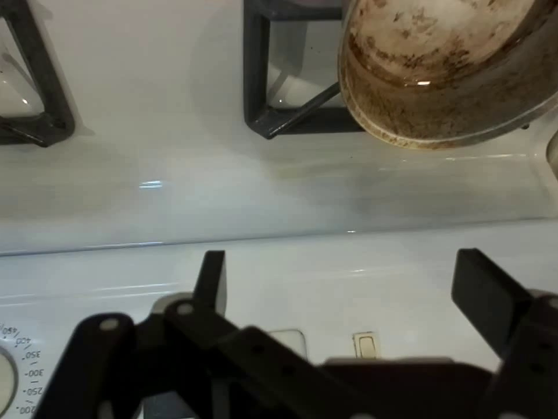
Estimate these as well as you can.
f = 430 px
[request] Guess how far the pale rocker switch at x=365, y=346 is from the lens.
[reply] 29.6 cm
[request] Guess how far the spot at x=54, y=93 is from the lens.
[reply] 31.7 cm
[request] Guess how far the spot at x=20, y=169 is from the lens.
[reply] 37.0 cm
[request] Guess how far the spot at x=115, y=303 is from the lens.
[reply] 28.6 cm
